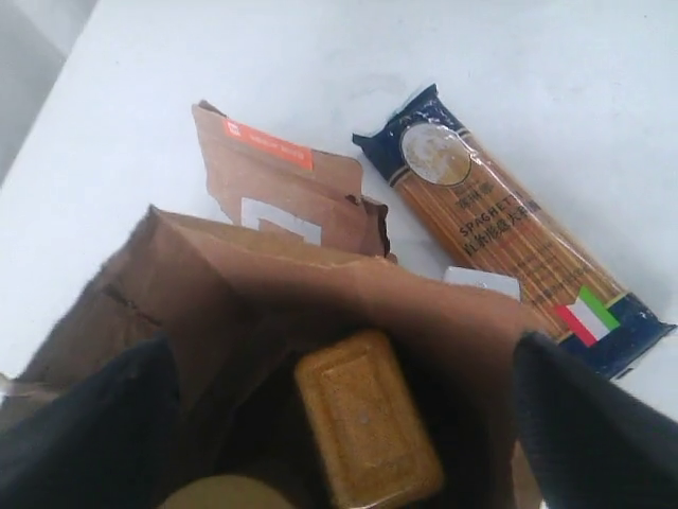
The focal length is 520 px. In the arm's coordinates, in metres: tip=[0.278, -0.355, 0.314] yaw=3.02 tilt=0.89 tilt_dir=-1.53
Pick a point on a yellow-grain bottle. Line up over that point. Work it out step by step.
Yellow-grain bottle: pixel (366, 419)
Spot straight below the gripper: (404, 451)
Offset right in the image ≈ -0.018 m
Offset up in the image ≈ 0.014 m
Image right, in the arm's axes = (cos(yaw), sin(yaw)) = (cos(3.02), sin(3.02)) = (-0.993, 0.121)
Image up, in the arm's axes = (-sin(yaw), cos(yaw)) = (-0.121, -0.993)
Move = offset right × image right + offset up × image up = -0.018 × (-0.993, 0.121) + 0.014 × (-0.121, -0.993) = (0.016, -0.016) m
Target = tip + move = (0.278, -0.355) + (0.016, -0.016) = (0.294, -0.371) m
Distance to move = √(0.016² + (-0.016)²) = 0.023 m
Lined up before moving (within 0.02 m)? 0.023 ≥ 0.02, so no
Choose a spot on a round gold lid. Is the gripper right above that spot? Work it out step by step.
Round gold lid: pixel (224, 493)
Spot straight below the gripper: (404, 451)
Offset right in the image ≈ -0.084 m
Offset up in the image ≈ -0.016 m
Image right, in the arm's axes = (cos(yaw), sin(yaw)) = (cos(3.02), sin(3.02)) = (-0.993, 0.121)
Image up, in the arm's axes = (-sin(yaw), cos(yaw)) = (-0.121, -0.993)
Move = offset right × image right + offset up × image up = -0.084 × (-0.993, 0.121) + (-0.016) × (-0.121, -0.993) = (0.085, 0.006) m
Target = tip + move = (0.278, -0.355) + (0.085, 0.006) = (0.363, -0.349) m
Distance to move = √(0.085² + 0.006²) = 0.085 m
Lined up (within 0.02 m)? 0.085 ≥ 0.02, so no
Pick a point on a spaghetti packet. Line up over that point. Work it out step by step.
Spaghetti packet: pixel (509, 227)
Spot straight below the gripper: (404, 451)
Offset right in the image ≈ 0.083 m
Offset up in the image ≈ 0.178 m
Image right, in the arm's axes = (cos(yaw), sin(yaw)) = (cos(3.02), sin(3.02)) = (-0.993, 0.121)
Image up, in the arm's axes = (-sin(yaw), cos(yaw)) = (-0.121, -0.993)
Move = offset right × image right + offset up × image up = 0.083 × (-0.993, 0.121) + 0.178 × (-0.121, -0.993) = (-0.104, -0.167) m
Target = tip + move = (0.278, -0.355) + (-0.104, -0.167) = (0.174, -0.522) m
Distance to move = √((-0.104)² + (-0.167)²) = 0.197 m
Lined up before moving (within 0.02 m)? 0.197 ≥ 0.02, so no
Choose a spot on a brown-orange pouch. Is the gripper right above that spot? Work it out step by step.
Brown-orange pouch: pixel (287, 195)
Spot straight below the gripper: (404, 451)
Offset right in the image ≈ -0.069 m
Offset up in the image ≈ 0.160 m
Image right, in the arm's axes = (cos(yaw), sin(yaw)) = (cos(3.02), sin(3.02)) = (-0.993, 0.121)
Image up, in the arm's axes = (-sin(yaw), cos(yaw)) = (-0.121, -0.993)
Move = offset right × image right + offset up × image up = -0.069 × (-0.993, 0.121) + 0.160 × (-0.121, -0.993) = (0.049, -0.167) m
Target = tip + move = (0.278, -0.355) + (0.049, -0.167) = (0.327, -0.522) m
Distance to move = √(0.049² + (-0.167)²) = 0.174 m
Lined up (within 0.02 m)? 0.174 ≥ 0.02, so no
